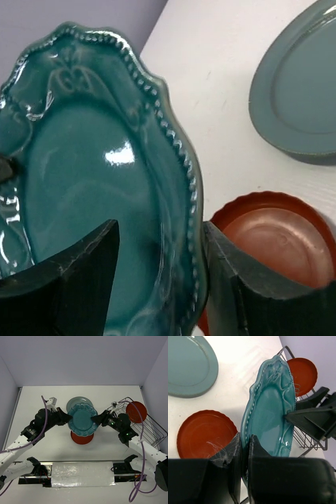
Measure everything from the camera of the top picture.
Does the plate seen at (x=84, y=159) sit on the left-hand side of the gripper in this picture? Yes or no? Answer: Yes.
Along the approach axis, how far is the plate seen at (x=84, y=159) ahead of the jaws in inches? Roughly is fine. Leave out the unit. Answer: 2
